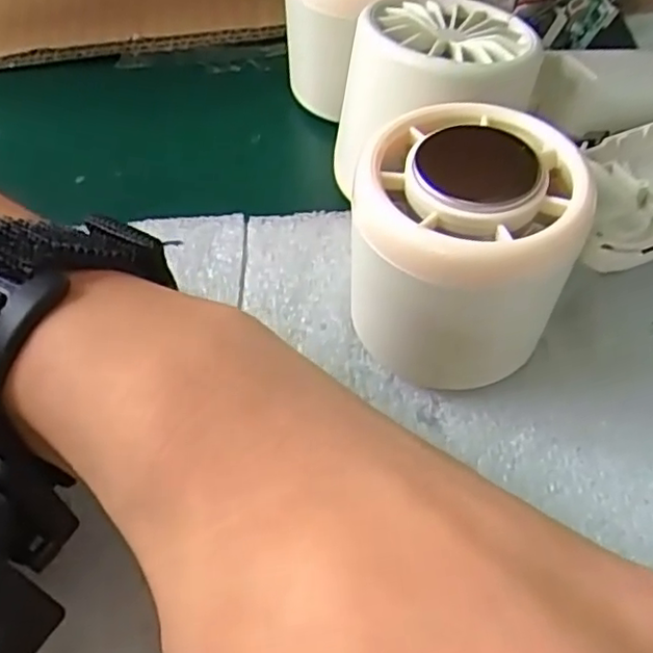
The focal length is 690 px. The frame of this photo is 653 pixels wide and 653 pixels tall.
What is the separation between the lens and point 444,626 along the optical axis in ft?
0.30

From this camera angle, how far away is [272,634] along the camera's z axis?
0.10m

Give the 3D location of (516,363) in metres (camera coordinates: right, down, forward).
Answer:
(0.052, 0.010, 0.188)

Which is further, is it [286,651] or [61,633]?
[61,633]

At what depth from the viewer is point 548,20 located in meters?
0.26

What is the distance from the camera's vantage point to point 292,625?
94 mm

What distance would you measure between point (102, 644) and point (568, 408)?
132mm

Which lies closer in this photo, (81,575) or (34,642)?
(34,642)

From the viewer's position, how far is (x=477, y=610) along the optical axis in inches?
3.67

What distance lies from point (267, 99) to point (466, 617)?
0.23 meters

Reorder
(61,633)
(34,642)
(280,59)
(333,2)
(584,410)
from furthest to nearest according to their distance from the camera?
(280,59) > (333,2) > (584,410) > (61,633) > (34,642)

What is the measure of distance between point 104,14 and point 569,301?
0.21 meters

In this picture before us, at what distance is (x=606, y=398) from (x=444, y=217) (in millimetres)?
76

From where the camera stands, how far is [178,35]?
0.28 meters

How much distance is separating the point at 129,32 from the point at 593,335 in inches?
8.35

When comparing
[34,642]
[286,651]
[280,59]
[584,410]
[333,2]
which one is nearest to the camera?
[286,651]

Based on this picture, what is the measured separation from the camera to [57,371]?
12.3 centimetres

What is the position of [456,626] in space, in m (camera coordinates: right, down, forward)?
(0.017, 0.040, 0.092)

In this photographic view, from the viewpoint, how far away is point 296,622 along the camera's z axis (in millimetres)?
94

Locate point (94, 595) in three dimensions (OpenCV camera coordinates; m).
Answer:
(-0.055, 0.064, 0.164)

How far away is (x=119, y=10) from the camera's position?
281 millimetres

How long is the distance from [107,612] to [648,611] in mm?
120
